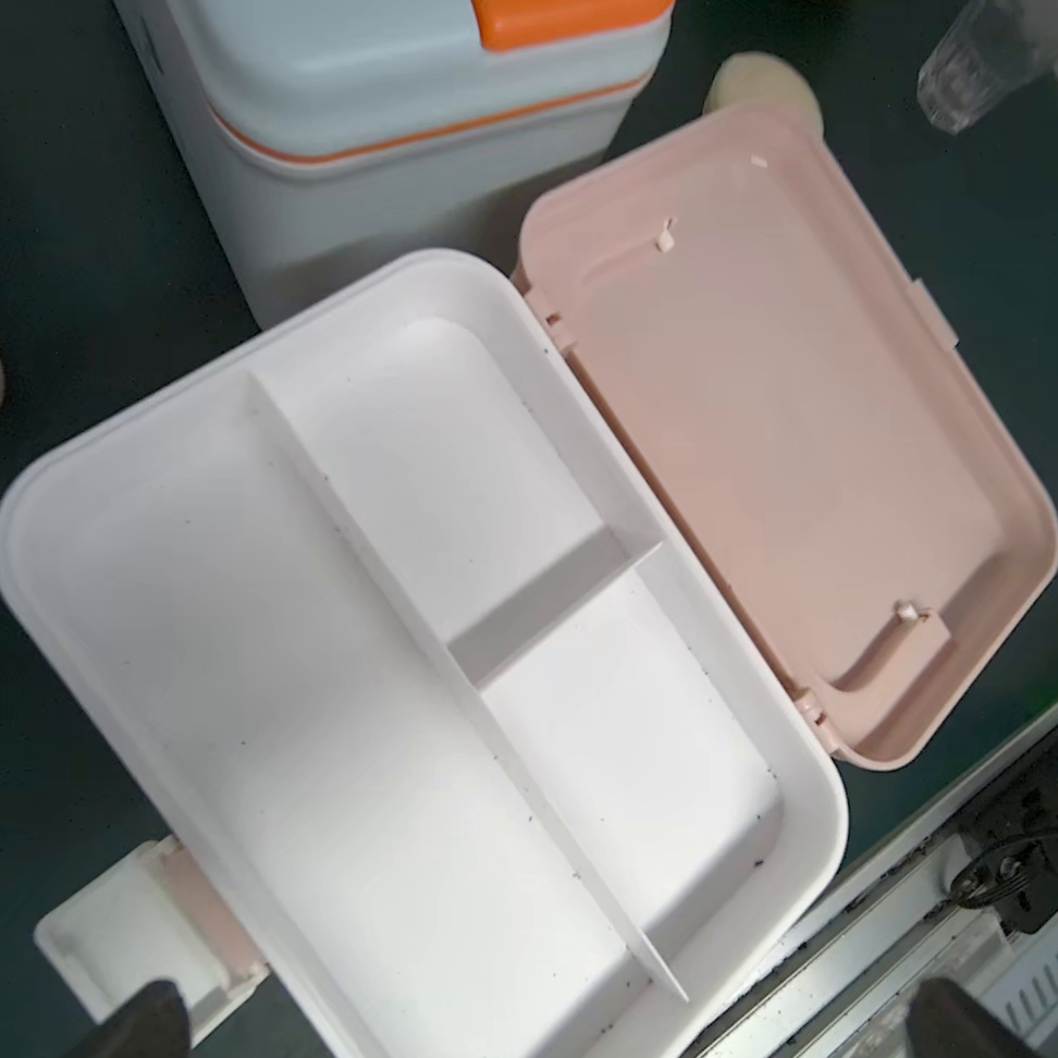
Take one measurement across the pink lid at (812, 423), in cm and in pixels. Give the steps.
Physical span ≈ 21.6 cm
Edges: (632, 154), (977, 671)
Span in the image = √((977 − 632)² + (671 − 154)²) = 622 px
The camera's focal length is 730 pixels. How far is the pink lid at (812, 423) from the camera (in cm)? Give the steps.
Depth = focal length × physical span ÷ span in the image = 730 × 21.6 ÷ 622 = 25.4 cm
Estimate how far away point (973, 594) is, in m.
0.30
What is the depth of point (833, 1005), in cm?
35.5
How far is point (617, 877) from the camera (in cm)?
22.3
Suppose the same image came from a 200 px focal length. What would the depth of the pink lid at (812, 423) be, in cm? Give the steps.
Depth = focal length × physical span ÷ span in the image = 200 × 21.6 ÷ 622 = 6.9 cm
